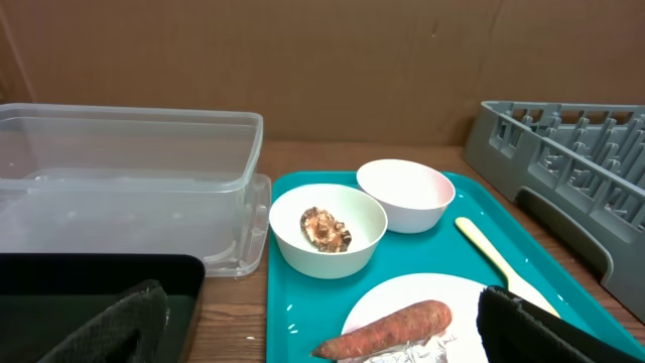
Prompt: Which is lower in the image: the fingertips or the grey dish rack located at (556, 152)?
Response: the fingertips

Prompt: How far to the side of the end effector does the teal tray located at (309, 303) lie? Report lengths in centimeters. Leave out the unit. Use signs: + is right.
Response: -1.2

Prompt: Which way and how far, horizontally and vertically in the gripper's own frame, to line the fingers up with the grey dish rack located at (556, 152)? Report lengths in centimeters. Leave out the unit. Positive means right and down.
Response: [29.3, 7.4]

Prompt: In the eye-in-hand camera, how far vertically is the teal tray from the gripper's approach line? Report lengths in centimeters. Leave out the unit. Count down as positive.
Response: 15.6

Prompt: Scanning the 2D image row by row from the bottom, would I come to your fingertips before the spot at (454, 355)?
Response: no

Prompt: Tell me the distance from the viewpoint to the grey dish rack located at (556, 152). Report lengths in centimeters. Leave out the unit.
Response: 40.7

